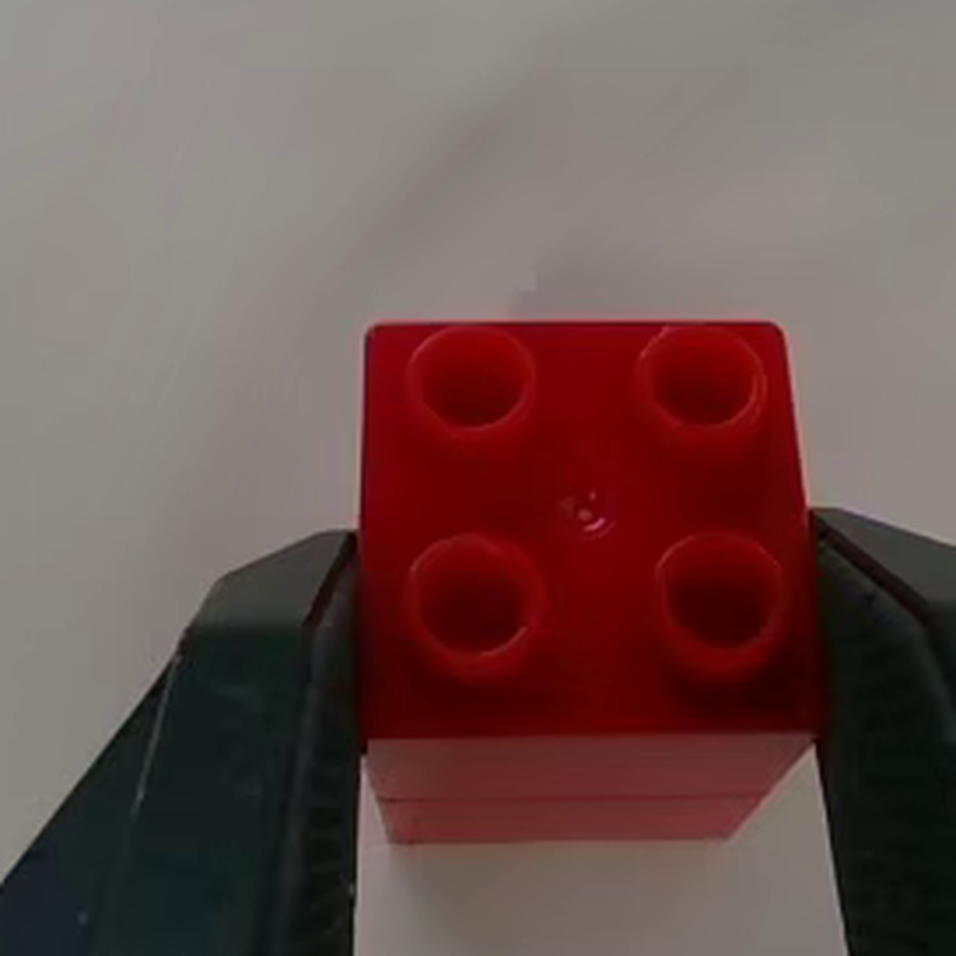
4 cm wide hole, the red cube at pixel [586, 534] pass or not
Yes.

